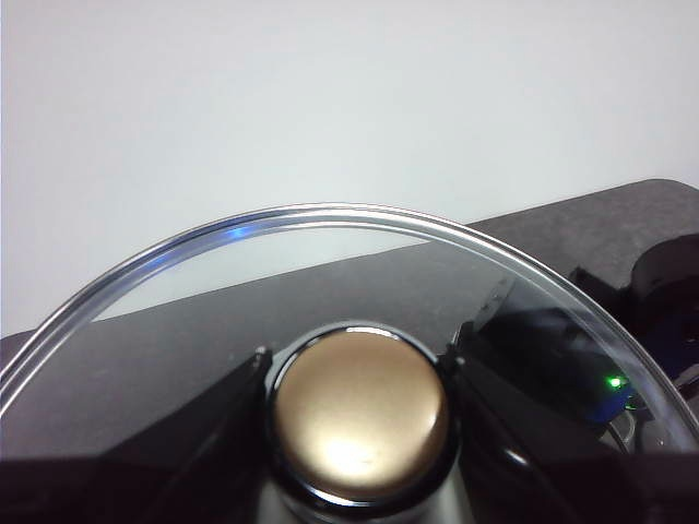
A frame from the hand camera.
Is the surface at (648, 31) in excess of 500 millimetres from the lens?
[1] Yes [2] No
1

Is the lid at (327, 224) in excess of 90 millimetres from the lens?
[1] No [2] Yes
2

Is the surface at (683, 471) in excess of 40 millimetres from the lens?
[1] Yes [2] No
1

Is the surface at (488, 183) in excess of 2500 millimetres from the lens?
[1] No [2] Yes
1

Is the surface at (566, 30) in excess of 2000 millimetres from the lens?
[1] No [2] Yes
1

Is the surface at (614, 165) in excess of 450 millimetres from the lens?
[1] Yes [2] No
1

